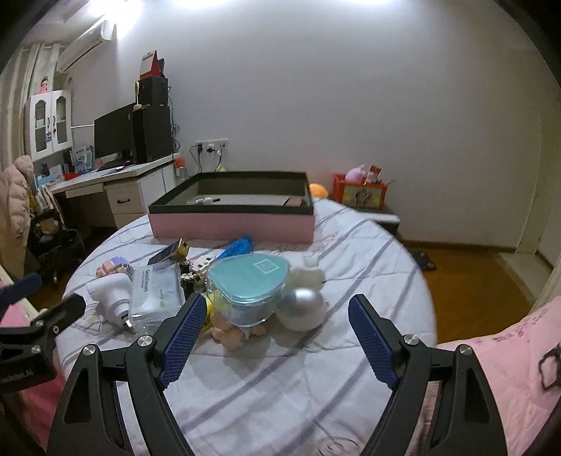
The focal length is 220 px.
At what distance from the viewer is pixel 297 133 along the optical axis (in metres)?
1.271

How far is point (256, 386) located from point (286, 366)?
0.100 feet

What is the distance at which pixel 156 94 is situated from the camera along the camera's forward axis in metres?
0.971

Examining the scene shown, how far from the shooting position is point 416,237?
1.555m

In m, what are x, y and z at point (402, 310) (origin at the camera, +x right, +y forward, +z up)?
(0.136, 0.196, -0.076)

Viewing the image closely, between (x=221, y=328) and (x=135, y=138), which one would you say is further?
(x=135, y=138)

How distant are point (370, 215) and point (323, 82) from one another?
2.935 feet

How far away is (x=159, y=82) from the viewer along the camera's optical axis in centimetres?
95.3

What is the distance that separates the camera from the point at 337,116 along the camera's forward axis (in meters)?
1.187

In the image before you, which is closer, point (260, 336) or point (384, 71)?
point (260, 336)

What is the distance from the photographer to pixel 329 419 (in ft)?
0.358

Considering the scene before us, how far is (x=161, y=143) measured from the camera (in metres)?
1.169

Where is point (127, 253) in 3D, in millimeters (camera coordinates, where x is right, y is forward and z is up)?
(-241, 292, -22)

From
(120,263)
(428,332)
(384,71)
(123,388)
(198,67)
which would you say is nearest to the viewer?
(123,388)

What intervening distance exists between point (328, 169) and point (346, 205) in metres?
0.294

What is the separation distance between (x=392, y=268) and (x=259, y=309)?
204 millimetres

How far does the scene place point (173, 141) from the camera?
1.332 m
